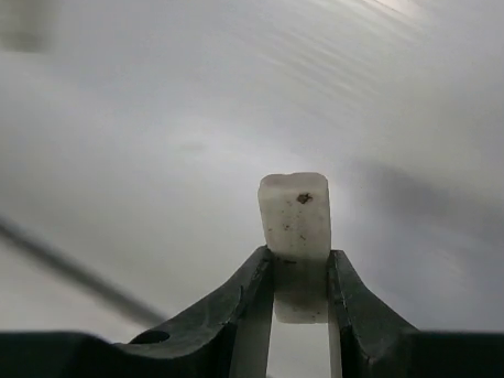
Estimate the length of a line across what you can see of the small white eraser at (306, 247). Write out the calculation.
Physical size ≈ 1.9 cm
Edges: (271, 250), (330, 246)
Size in pixels = √((330 − 271)² + (250 − 246)²) = 59 px
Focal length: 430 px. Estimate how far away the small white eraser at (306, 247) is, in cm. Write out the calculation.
Distance from the camera = focal length × physical size ÷ size in pixels = 430 × 1.9 ÷ 59 = 13.8 cm
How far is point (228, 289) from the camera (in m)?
0.10
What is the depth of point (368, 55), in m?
0.17
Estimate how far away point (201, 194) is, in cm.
21.9
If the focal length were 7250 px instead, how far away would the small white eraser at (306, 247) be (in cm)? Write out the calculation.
Distance from the camera = focal length × physical size ÷ size in pixels = 7250 × 1.9 ÷ 59 = 233.5 cm
